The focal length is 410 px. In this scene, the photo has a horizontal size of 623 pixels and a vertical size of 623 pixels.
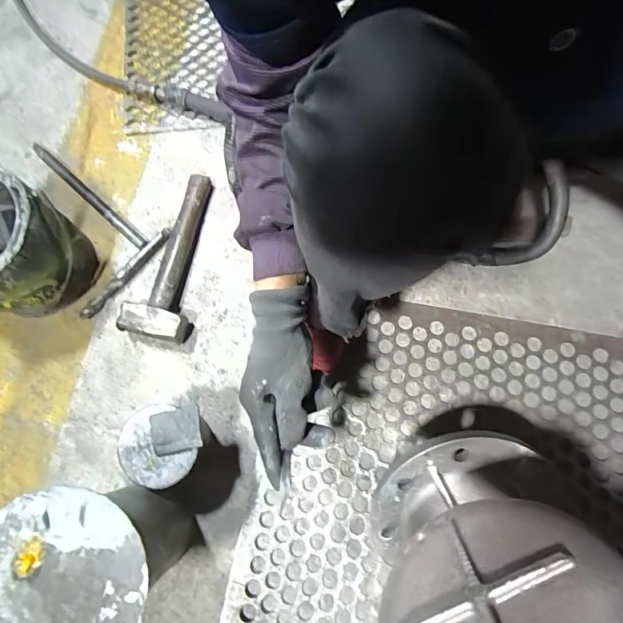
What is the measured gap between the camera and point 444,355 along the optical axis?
0.59 meters

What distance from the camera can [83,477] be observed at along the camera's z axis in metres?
0.55

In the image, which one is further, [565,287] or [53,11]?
[53,11]

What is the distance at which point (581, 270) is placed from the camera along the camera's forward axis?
620 millimetres

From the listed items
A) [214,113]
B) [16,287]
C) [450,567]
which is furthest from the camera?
[214,113]

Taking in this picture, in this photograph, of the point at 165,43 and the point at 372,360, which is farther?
the point at 165,43

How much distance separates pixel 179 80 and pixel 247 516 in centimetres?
69.3

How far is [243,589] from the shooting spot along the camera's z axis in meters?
0.51

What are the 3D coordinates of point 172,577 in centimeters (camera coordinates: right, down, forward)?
(-17.5, 33.4, 51.8)

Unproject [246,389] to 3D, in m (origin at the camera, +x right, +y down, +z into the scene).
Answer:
(-0.058, 0.069, 0.367)

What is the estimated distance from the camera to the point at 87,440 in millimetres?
559

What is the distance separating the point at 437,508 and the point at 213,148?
0.62 m

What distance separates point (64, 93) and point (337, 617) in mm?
880

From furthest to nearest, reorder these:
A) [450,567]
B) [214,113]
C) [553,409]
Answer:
[214,113] > [553,409] > [450,567]

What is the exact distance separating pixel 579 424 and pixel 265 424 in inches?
17.80

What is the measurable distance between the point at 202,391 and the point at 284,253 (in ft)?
0.98

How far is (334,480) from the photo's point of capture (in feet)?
1.80

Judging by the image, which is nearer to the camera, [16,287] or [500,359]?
[16,287]

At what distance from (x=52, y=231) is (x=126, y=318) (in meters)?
0.14

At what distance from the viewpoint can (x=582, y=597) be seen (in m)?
0.26

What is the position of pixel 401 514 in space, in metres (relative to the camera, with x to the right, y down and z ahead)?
(0.101, 0.228, 0.462)

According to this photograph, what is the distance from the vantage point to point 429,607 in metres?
0.30

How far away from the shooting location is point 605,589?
25.9 cm
